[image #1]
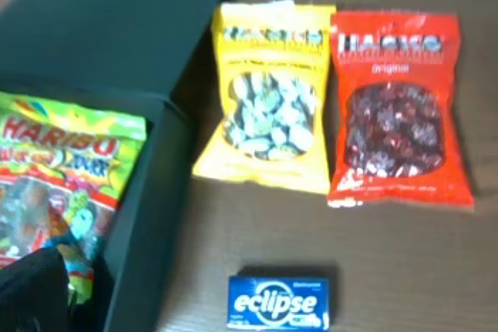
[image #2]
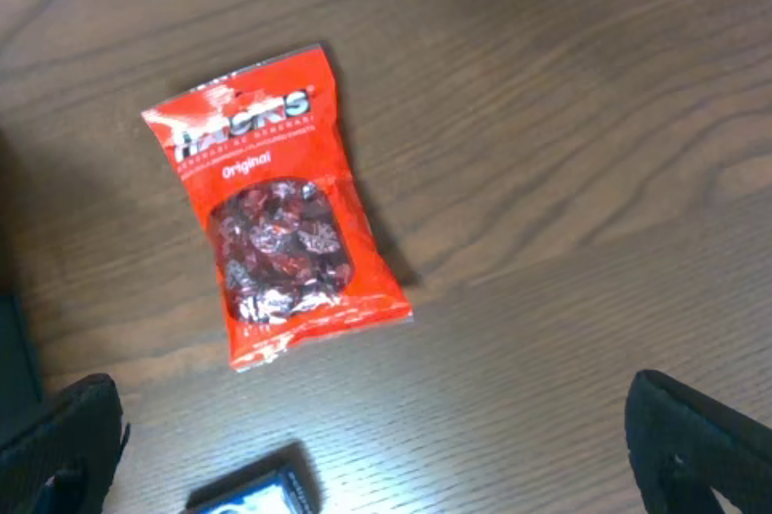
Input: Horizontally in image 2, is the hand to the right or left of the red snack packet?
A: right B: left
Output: A
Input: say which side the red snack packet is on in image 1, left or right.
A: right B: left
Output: A
